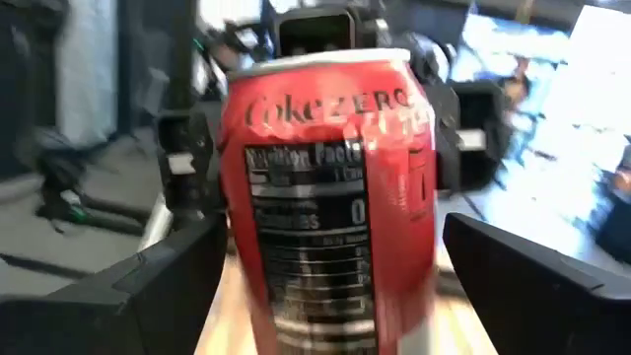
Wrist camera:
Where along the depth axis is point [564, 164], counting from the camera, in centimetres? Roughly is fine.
377 centimetres
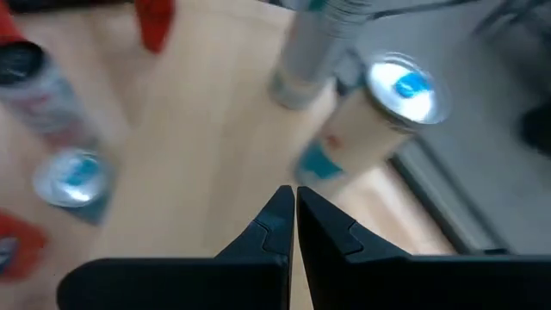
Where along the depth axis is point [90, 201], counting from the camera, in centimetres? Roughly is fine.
23 centimetres
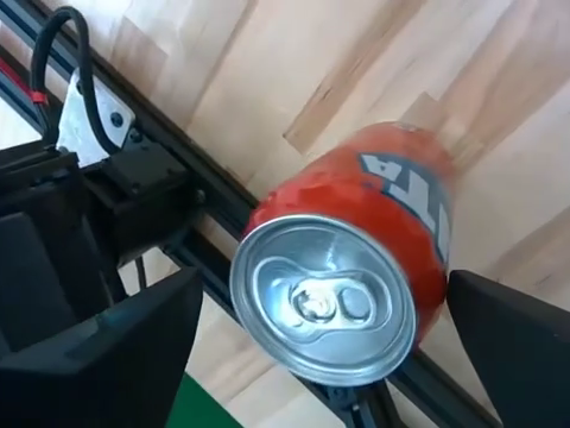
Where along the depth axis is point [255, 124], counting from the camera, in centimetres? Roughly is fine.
23 centimetres
